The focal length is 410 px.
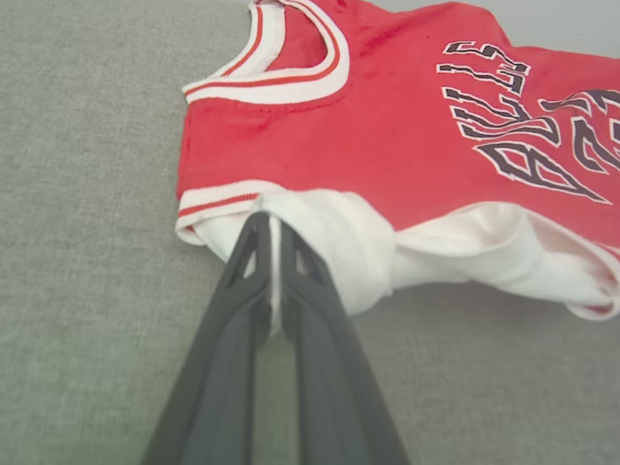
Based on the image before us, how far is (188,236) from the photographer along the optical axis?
154mm

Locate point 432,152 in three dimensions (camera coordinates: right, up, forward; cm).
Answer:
(6.6, 4.4, 22.1)

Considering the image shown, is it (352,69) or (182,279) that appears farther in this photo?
(352,69)

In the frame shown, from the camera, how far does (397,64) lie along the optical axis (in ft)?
0.905

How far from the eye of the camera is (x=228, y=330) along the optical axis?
0.070 meters

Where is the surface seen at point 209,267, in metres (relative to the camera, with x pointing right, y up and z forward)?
(-0.038, -0.013, 0.155)

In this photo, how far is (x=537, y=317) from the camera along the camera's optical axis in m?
0.180

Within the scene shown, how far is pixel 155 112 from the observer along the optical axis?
19.5 centimetres

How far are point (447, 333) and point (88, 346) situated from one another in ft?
0.422

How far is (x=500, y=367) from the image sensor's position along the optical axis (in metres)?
0.163

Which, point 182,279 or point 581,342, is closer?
point 182,279

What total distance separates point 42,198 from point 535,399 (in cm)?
20.3

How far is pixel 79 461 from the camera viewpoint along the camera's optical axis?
0.115 m

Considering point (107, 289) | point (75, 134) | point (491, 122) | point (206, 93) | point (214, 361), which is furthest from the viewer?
point (491, 122)

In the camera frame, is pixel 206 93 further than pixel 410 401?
Yes

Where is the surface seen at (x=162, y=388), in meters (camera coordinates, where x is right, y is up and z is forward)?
(-0.046, -0.049, 0.129)

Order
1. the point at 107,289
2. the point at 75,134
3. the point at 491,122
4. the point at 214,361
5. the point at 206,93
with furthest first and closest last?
the point at 491,122 → the point at 206,93 → the point at 75,134 → the point at 107,289 → the point at 214,361

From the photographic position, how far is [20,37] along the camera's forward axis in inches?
8.14

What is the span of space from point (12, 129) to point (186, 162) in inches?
3.07

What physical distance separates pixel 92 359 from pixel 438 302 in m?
0.129

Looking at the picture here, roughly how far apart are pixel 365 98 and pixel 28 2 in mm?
219

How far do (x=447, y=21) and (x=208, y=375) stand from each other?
0.347m

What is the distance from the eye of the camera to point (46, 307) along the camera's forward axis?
0.133 meters
